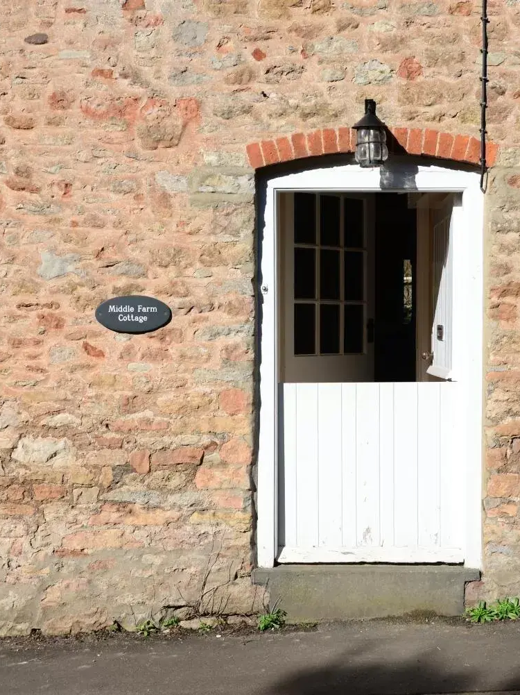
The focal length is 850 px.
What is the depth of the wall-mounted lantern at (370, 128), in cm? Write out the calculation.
Endpoints: (366, 98), (372, 167)
True span ≈ 37.4 cm
Span in pixels = √((372 - 366)² + (167 - 98)²) = 69 px
Distance from the camera = focal length · true span / span in pixels = 850 · 37.4 / 69 = 460.7 cm
